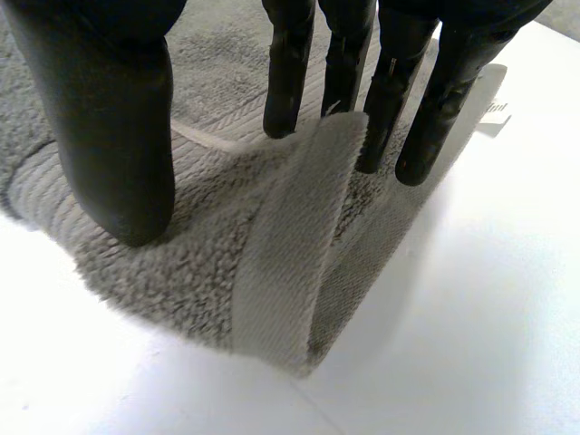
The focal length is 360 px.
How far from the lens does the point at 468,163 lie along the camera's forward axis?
27.4 centimetres

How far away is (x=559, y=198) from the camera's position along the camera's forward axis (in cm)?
26.9

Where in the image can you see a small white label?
[494, 112]

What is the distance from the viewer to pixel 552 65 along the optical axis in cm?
38.2

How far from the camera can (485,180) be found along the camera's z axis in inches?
10.54

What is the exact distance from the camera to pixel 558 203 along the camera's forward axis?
26.5 cm
